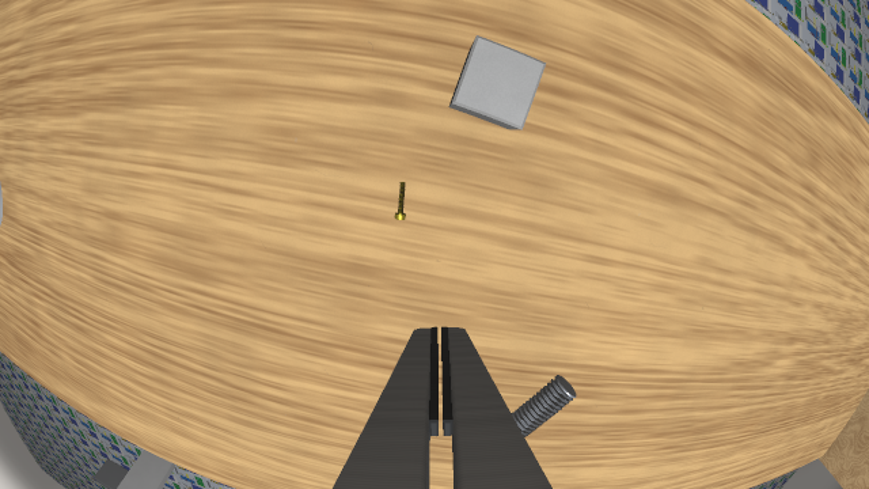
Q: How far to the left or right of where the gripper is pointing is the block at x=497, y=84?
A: 0.024 m right
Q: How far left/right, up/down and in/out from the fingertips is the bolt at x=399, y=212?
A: 0.020 m left, 0.018 m up, 0.086 m forward
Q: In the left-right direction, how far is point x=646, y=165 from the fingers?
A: 0.120 m right
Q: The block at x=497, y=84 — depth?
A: 0.140 m
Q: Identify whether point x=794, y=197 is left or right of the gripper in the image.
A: Right
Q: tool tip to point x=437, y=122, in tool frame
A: 0.000 m left, 0.063 m up, 0.091 m forward
